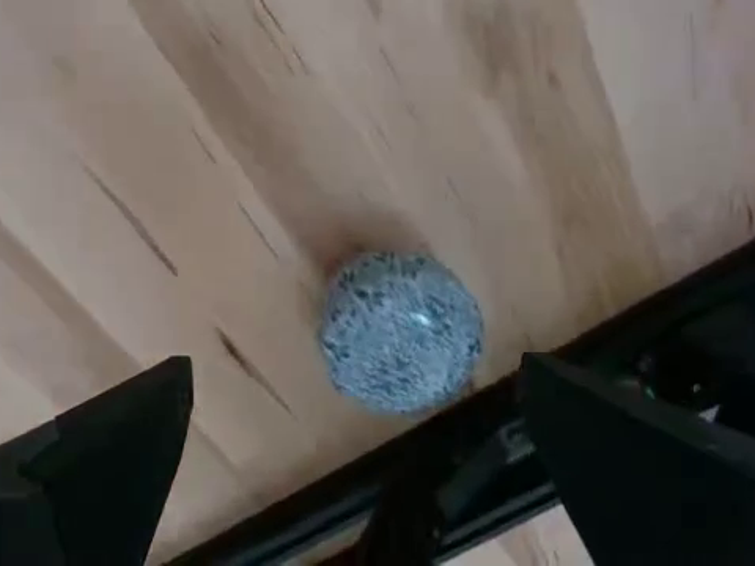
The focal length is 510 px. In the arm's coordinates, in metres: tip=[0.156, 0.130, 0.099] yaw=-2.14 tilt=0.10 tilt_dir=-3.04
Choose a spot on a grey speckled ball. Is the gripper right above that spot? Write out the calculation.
Grey speckled ball: pixel (400, 334)
Where the gripper would land: (316, 220)
Error right in the picture ≈ 0.027 m
Error up in the picture ≈ -0.031 m
Picture right, in the arm's axes = (cos(yaw), sin(yaw)) = (cos(-2.14), sin(-2.14)) = (-0.539, -0.842)
Picture up, in the arm's axes = (-sin(yaw), cos(yaw)) = (0.842, -0.539)
Move = error right × picture right + error up × picture up = 0.027 × (-0.539, -0.842) + (-0.031) × (0.842, -0.539) = (-0.041, -0.006) m
Target = tip + move = (0.156, 0.130) + (-0.041, -0.006) = (0.115, 0.124) m
Distance to move = √((-0.041)² + (-0.006)²) = 0.041 m
Lined up (within 0.02 m)? 0.041 ≥ 0.02, so no
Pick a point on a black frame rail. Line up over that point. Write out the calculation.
Black frame rail: pixel (461, 456)
Where the gripper would land: (316, 220)
Error right in the picture ≈ 0.066 m
Error up in the picture ≈ -0.107 m
Picture right, in the arm's axes = (cos(yaw), sin(yaw)) = (cos(-2.14), sin(-2.14)) = (-0.539, -0.842)
Picture up, in the arm's axes = (-sin(yaw), cos(yaw)) = (0.842, -0.539)
Move = error right × picture right + error up × picture up = 0.066 × (-0.539, -0.842) + (-0.107) × (0.842, -0.539) = (-0.126, 0.002) m
Target = tip + move = (0.156, 0.130) + (-0.126, 0.002) = (0.030, 0.132) m
Distance to move = √((-0.126)² + 0.002²) = 0.126 m
Lined up to begin with (within 0.02 m)? 0.126 ≥ 0.02, so no
